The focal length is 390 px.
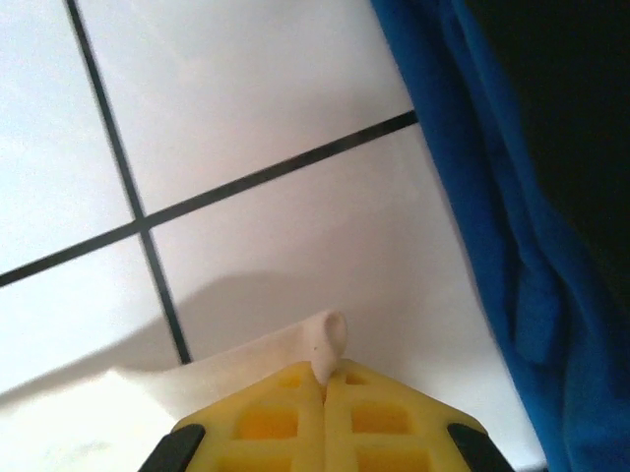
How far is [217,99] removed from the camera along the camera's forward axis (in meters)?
0.12

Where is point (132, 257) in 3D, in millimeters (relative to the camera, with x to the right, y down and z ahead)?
(-55, 5, 117)

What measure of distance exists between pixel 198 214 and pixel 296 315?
0.04 metres

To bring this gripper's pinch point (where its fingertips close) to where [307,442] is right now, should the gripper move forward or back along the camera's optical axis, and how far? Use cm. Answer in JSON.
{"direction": "back", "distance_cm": 3.4}

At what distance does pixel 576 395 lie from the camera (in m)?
0.09

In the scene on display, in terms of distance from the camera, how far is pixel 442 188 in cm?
10.5

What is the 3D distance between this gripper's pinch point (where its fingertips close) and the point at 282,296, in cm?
2.8

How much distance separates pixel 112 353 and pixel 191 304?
0.098ft

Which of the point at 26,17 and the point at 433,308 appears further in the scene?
the point at 26,17

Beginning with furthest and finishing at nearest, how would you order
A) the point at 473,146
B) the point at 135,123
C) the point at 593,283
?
1. the point at 135,123
2. the point at 473,146
3. the point at 593,283

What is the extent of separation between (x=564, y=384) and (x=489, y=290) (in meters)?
0.03

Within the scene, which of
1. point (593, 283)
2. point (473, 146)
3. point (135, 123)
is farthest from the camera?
point (135, 123)

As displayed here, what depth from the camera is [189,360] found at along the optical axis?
11.4 cm

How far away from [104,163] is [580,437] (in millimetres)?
145

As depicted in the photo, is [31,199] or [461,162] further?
[31,199]

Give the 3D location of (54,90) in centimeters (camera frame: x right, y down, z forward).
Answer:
(-8.3, -4.8, 12.3)

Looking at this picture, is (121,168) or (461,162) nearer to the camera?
(461,162)

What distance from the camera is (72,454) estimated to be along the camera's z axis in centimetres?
11.8

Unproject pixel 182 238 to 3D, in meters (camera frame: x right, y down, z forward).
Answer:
(-0.039, -0.001, 0.115)

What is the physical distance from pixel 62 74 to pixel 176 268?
0.07m

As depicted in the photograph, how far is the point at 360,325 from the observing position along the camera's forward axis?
0.351 ft

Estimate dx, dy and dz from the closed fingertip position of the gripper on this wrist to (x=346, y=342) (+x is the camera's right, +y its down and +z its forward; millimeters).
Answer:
(7, -6, 14)

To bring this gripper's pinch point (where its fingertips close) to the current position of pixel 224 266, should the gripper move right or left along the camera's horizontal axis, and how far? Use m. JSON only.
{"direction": "left", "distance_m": 0.028}

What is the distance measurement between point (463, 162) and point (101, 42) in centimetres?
11.5

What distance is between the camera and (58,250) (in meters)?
0.12

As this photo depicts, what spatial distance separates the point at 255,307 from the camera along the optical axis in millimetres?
111

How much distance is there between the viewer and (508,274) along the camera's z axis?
3.71 inches
